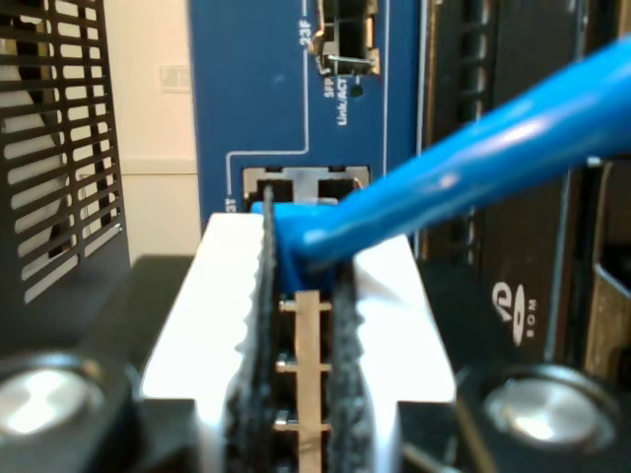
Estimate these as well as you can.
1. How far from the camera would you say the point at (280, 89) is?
It's 11.8 centimetres away.
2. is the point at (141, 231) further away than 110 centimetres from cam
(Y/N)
Y
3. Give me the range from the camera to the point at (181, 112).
228.9 centimetres, roughly.
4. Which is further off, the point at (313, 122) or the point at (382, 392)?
The point at (313, 122) is the farther one.
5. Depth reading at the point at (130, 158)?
It's 231.6 centimetres away.
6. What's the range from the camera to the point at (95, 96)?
Depth: 47.2 centimetres.
